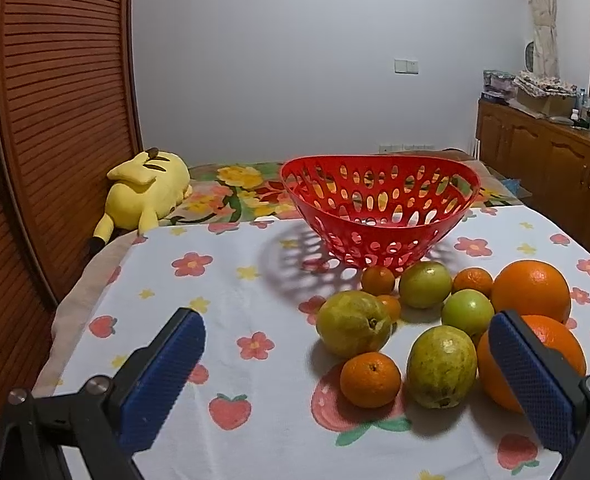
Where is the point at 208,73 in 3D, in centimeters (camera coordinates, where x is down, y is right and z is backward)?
(-105.7, -59.9, -197.5)

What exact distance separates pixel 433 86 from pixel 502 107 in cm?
52.0

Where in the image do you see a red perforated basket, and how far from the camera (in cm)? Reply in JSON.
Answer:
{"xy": [380, 206], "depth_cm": 50.8}

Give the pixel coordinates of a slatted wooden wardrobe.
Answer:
(19, 78)

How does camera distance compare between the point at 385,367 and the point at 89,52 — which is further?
the point at 89,52

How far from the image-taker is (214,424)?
0.774ft

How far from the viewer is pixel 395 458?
19.9cm

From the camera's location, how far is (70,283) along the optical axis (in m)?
0.773

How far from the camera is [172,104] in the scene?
2069 millimetres

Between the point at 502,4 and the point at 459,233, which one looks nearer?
the point at 459,233

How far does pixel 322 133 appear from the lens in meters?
2.218

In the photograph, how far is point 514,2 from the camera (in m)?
1.658

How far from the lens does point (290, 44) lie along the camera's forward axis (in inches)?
74.95

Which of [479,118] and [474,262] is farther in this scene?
[479,118]

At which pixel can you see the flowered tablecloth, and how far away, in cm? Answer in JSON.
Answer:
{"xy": [251, 427], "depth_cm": 23.3}

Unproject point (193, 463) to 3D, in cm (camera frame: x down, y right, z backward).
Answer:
(16.4, -8.1, -20.5)

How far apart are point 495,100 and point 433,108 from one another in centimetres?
46.3

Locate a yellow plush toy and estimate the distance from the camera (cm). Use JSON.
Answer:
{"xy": [146, 192], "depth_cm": 98.2}

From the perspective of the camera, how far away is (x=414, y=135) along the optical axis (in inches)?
88.11

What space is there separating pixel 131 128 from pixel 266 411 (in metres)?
1.255

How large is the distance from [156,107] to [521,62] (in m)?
2.719
